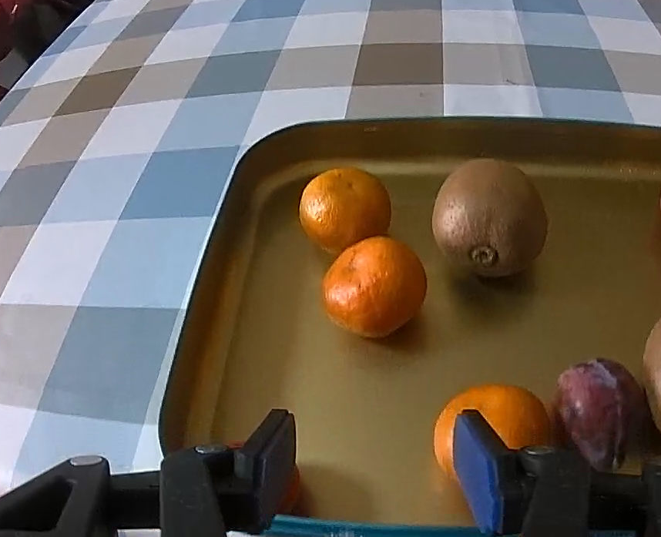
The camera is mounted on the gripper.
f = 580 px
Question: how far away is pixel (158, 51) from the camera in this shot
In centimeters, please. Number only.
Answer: 48.1

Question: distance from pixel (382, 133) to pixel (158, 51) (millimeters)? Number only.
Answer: 285

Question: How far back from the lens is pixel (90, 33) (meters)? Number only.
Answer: 0.550

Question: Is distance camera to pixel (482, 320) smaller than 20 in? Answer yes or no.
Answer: Yes

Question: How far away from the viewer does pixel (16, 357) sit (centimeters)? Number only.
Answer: 27.7

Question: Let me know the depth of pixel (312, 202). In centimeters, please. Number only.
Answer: 26.7

